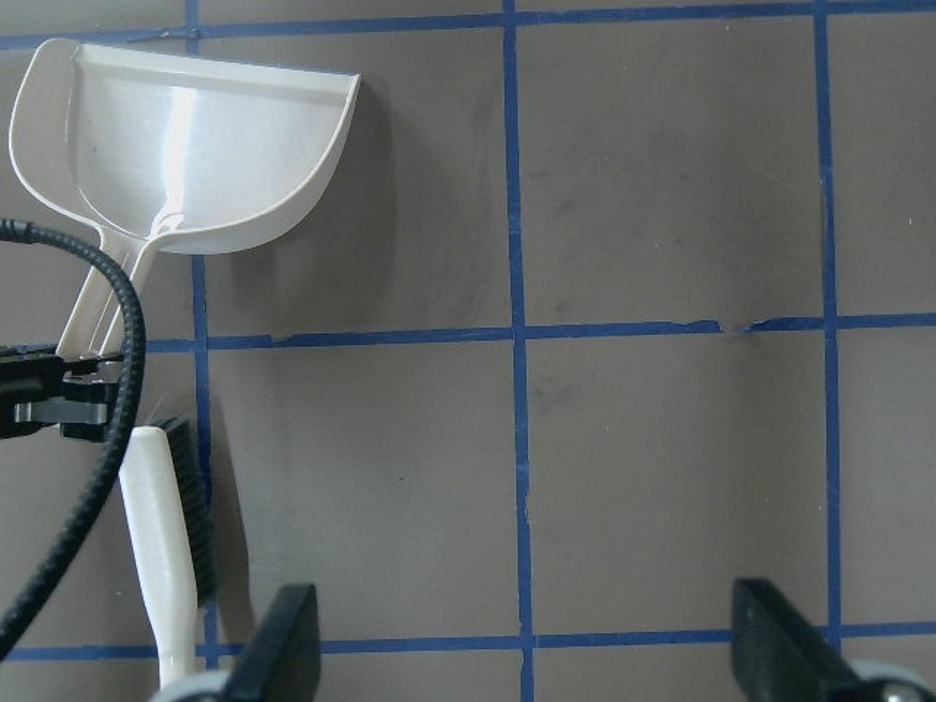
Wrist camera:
Work out how far the gripper fingertips are from the white brush handle at (x=148, y=476). (Unit: m) Leave out the unit.
Answer: 0.391
